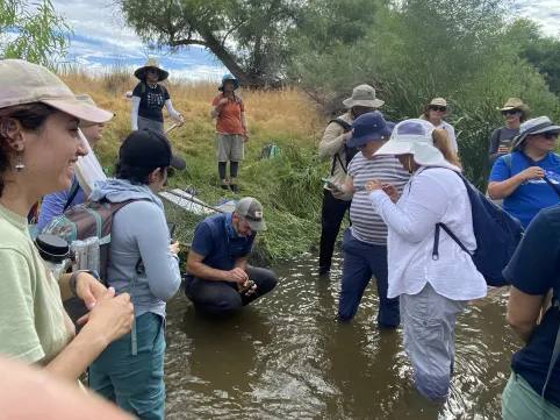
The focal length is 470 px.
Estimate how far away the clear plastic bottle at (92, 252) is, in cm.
209.0
